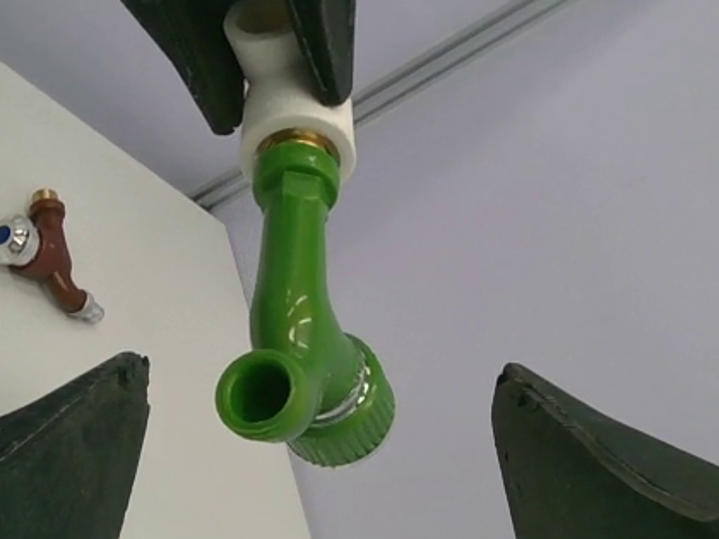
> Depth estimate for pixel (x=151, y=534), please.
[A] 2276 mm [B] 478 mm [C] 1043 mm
B
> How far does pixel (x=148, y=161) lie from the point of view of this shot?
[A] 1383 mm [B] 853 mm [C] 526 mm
B
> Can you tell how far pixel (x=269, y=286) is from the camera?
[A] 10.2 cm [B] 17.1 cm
B
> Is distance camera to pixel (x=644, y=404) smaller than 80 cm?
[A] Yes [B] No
A
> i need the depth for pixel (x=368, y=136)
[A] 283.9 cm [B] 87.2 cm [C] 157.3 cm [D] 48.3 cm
B
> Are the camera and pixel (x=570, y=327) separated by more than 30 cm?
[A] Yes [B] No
A
